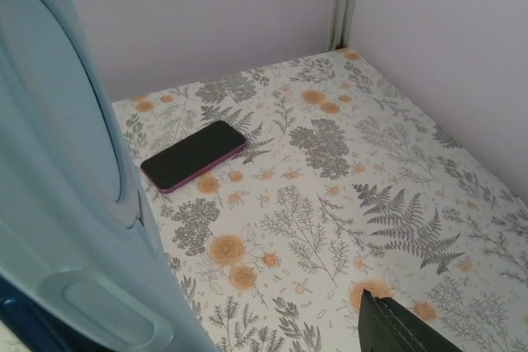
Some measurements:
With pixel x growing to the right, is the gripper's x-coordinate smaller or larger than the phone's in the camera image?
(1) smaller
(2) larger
(2) larger
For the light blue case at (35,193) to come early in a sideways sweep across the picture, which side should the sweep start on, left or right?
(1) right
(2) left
(2) left
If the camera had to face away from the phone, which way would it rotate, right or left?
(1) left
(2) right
(2) right
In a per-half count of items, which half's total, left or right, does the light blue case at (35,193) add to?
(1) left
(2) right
(1) left
